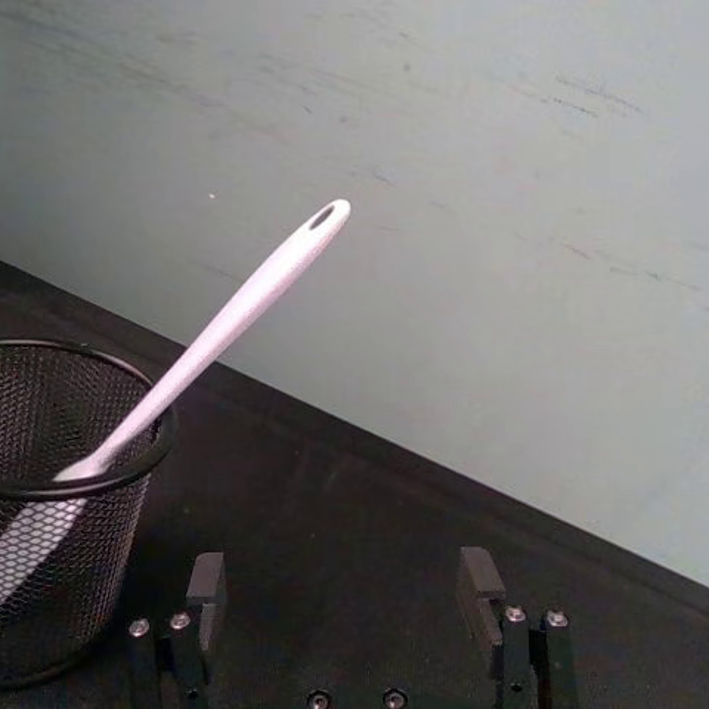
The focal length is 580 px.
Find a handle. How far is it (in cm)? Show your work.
Pixel: (307, 242)
Opposite edges: (93, 456), (347, 203)
Size in the image = sqrt((347 - 93)^2 + (456 - 203)^2) = 359 px
True size: about 13.1 cm
Depth = focal length * true size / size in the image = 580 * 13.1 / 359 = 21.2 cm
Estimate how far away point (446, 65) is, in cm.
61.1
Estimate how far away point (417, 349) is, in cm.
73.2
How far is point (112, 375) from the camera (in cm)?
23.7
